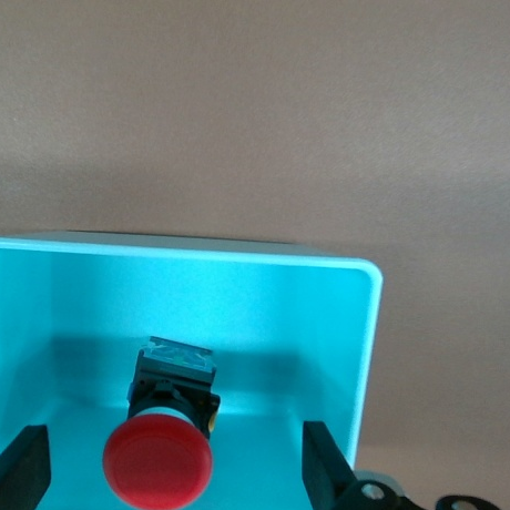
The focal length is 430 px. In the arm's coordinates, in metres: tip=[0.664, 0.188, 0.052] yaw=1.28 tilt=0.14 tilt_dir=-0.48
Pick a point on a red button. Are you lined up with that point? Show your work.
Red button: pixel (163, 438)
Where the gripper would land: (178, 433)
Error right in the picture ≈ -0.003 m
Error up in the picture ≈ 0.011 m
Picture right, in the arm's axes = (cos(yaw), sin(yaw)) = (cos(1.28), sin(1.28)) = (0.287, 0.958)
Picture up, in the arm's axes = (-sin(yaw), cos(yaw)) = (-0.958, 0.287)
Move = error right × picture right + error up × picture up = -0.003 × (0.287, 0.958) + 0.011 × (-0.958, 0.287) = (-0.011, 0.000) m
Goal = tip + move = (0.664, 0.188) + (-0.011, 0.000) = (0.653, 0.188) m
Length of the move = √((-0.011)² + 0.000²) = 0.011 m
Lined up (within 0.02 m)? 0.011 < 0.02, so yes
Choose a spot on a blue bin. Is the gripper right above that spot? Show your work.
Blue bin: pixel (363, 334)
Where the gripper would land: (178, 433)
Error right in the picture ≈ 0.065 m
Error up in the picture ≈ 0.042 m
Picture right, in the arm's axes = (cos(yaw), sin(yaw)) = (cos(1.28), sin(1.28)) = (0.287, 0.958)
Picture up, in the arm's axes = (-sin(yaw), cos(yaw)) = (-0.958, 0.287)
Move = error right × picture right + error up × picture up = 0.065 × (0.287, 0.958) + 0.042 × (-0.958, 0.287) = (-0.022, 0.074) m
Goal = tip + move = (0.664, 0.188) + (-0.022, 0.074) = (0.642, 0.262) m
Length of the move = √((-0.022)² + 0.074²) = 0.077 m
Lined up (within 0.02 m)? 0.077 ≥ 0.02, so no
